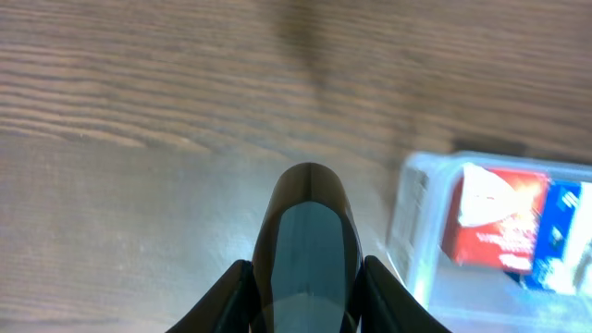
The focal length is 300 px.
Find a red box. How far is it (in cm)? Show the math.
Location: (500, 194)
Endpoints: (485, 264), (504, 169)
Size in pixels = sqrt((504 - 485)**2 + (264 - 169)**2) = 97 px
True size ~ 8.2 cm
Depth = focal length * true size / size in pixels = 300 * 8.2 / 97 = 25.4 cm
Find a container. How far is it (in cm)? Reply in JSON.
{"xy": [472, 296], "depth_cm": 30.4}
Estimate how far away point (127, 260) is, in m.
0.30
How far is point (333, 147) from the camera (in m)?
0.28
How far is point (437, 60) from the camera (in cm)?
26.7
